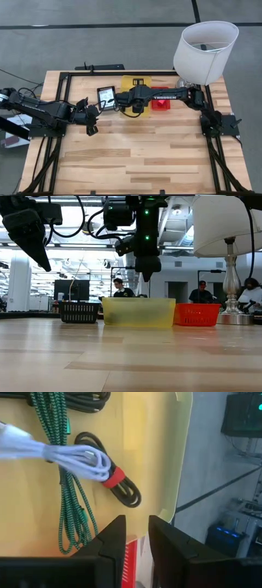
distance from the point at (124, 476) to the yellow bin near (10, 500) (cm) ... 13.1
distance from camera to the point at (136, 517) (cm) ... 25.0
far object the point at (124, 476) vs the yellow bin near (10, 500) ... point at (124, 476)
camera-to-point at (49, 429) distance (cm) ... 14.5
